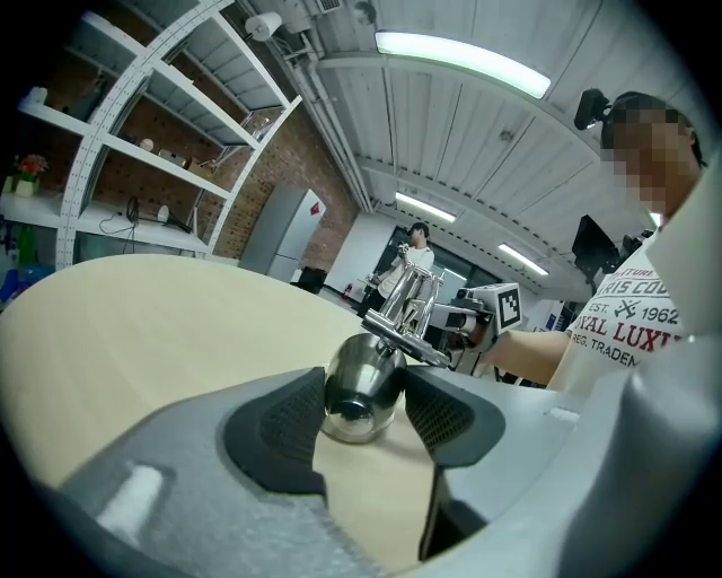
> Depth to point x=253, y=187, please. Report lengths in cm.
Roughly 161.3 cm from the viewpoint.
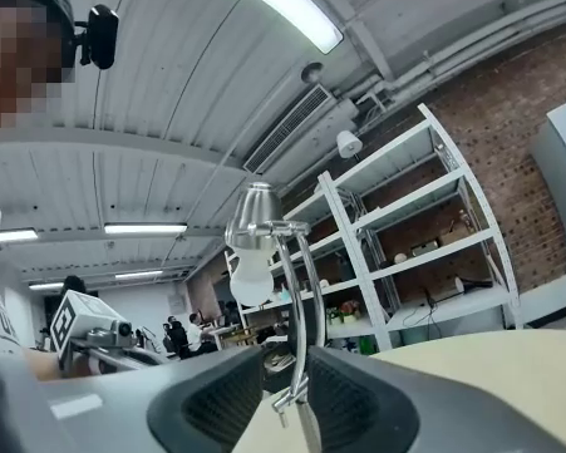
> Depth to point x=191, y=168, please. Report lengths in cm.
Roughly 225.8 cm from the viewpoint.
